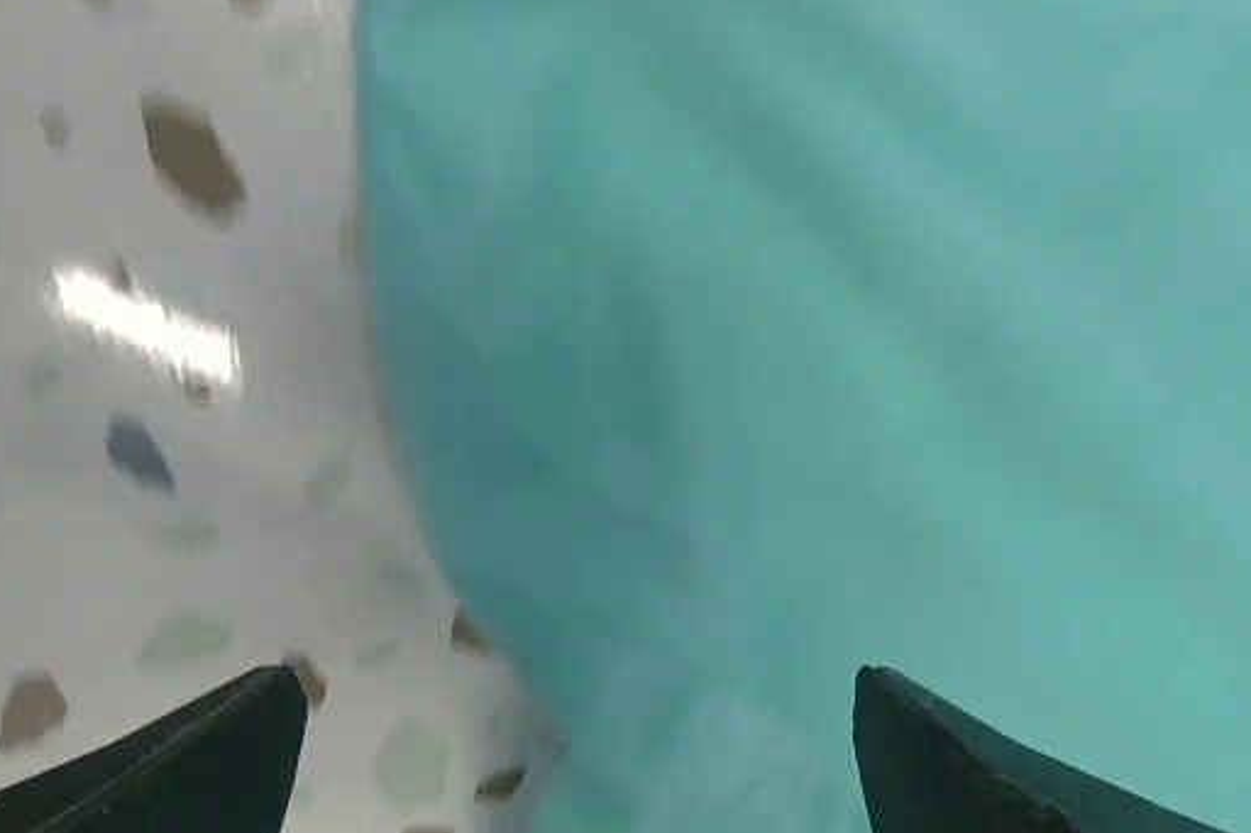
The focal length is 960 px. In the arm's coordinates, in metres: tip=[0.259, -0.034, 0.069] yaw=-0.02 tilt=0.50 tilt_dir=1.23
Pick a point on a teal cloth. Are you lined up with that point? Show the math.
Teal cloth: pixel (863, 299)
Spot straight below the gripper: (536, 541)
Gap right in the image ≈ 0.069 m
Gap up in the image ≈ 0.049 m
Image right, in the arm's axes = (cos(yaw), sin(yaw)) = (cos(-0.02), sin(-0.02)) = (1.000, -0.020)
Image up, in the arm's axes = (-sin(yaw), cos(yaw)) = (0.020, 1.000)
Move = gap right · image right + gap up · image up = 0.069 · (1.000, -0.020) + 0.049 · (0.020, 1.000) = (0.070, 0.048) m
Target = tip + move = (0.259, -0.034) + (0.070, 0.048) = (0.329, 0.014) m
Distance to move = √(0.070² + 0.048²) = 0.085 m
Lined up (within 0.02 m)? 0.085 ≥ 0.02, so no
